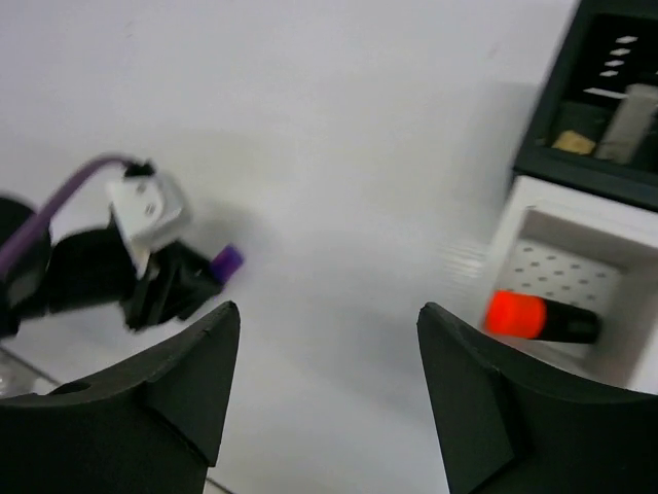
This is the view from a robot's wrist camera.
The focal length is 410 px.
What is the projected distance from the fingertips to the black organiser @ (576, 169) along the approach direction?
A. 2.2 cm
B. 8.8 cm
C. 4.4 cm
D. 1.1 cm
B.
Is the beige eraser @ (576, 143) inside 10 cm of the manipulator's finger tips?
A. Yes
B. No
B.
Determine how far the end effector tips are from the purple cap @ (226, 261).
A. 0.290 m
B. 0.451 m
A.
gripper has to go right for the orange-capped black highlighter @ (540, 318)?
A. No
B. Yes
B.
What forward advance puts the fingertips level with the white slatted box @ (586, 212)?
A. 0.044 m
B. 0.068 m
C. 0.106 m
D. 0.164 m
B.
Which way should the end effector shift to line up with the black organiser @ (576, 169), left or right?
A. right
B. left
A.
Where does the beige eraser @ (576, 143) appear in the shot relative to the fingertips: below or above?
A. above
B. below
A.
